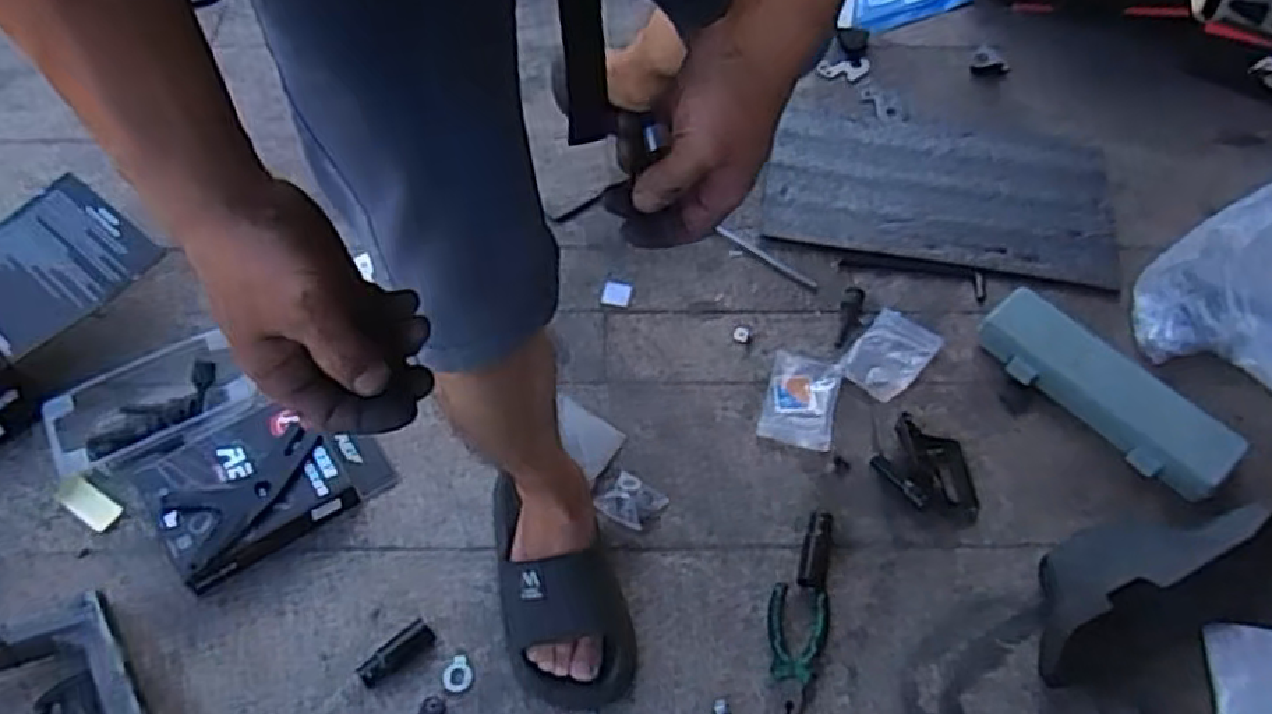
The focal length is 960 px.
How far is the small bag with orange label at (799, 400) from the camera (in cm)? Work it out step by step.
Edge pixels: (815, 358), (792, 447)
Physical size ≈ 10.2 cm
Size in the image = √((815 - 792)² + (447 - 358)²) = 92 px
Distance from the camera = focal length × physical size / size in the image = 960 × 10.2 / 92 = 106.4 cm
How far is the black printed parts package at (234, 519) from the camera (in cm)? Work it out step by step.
Edge pixels: (168, 556), (375, 440)
Physical size ≈ 24.5 cm
Size in the image = √((375 - 168)² + (556 - 440)²) = 237 px
Distance from the camera = focal length × physical size / size in the image = 960 × 24.5 / 237 = 99.2 cm
